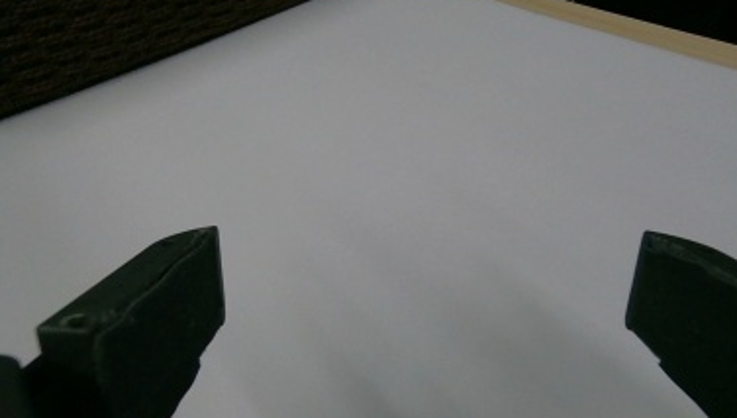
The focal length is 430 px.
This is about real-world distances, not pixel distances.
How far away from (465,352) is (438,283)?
0.036 m

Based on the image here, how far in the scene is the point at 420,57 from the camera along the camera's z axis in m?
0.361

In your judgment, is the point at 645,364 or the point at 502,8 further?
the point at 502,8

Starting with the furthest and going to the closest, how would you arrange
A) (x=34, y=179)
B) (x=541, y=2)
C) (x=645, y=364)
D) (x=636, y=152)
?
(x=541, y=2)
(x=34, y=179)
(x=636, y=152)
(x=645, y=364)

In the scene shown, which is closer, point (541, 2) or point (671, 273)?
point (671, 273)

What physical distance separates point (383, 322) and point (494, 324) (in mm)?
50

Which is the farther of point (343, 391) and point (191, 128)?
point (191, 128)

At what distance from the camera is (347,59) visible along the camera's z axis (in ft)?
1.211

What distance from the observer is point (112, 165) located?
0.966 ft

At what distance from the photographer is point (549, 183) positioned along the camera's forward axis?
247mm

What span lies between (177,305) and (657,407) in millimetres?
179

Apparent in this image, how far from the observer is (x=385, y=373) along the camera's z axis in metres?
0.179

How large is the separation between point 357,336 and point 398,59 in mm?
253

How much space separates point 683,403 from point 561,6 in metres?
0.438

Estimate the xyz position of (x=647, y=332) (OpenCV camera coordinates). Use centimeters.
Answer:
(5.5, 2.4, 8.2)

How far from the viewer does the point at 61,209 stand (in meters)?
0.269

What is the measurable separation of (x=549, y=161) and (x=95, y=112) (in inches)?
13.47

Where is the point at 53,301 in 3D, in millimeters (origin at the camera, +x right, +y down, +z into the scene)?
(-161, 47, 221)

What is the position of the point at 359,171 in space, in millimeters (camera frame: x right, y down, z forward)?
(-5, -23, 269)

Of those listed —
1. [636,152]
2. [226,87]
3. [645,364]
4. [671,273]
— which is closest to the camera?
[671,273]

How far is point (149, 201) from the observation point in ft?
0.875

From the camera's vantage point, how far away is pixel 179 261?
0.246 ft

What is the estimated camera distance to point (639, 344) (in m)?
0.177
